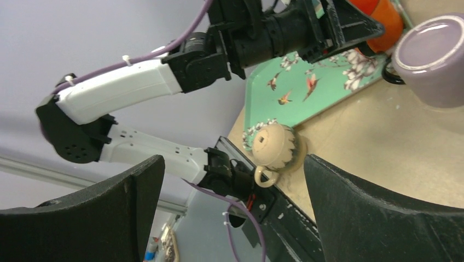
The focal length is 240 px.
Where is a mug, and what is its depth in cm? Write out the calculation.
Pixel: (279, 147)
Opposite edges: (254, 157), (306, 152)
Size in pixels = √((306 − 254)² + (157 − 152)²) = 52 px
Physical size ≈ 10.5 cm
Depth = focal length × physical size / size in pixels = 240 × 10.5 / 52 = 48.5 cm
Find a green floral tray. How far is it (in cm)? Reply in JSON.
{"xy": [295, 87], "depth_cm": 59.1}
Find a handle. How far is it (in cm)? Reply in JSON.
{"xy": [268, 184], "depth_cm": 51.1}
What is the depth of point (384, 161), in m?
0.352
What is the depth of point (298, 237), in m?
0.422
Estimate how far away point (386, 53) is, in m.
0.412
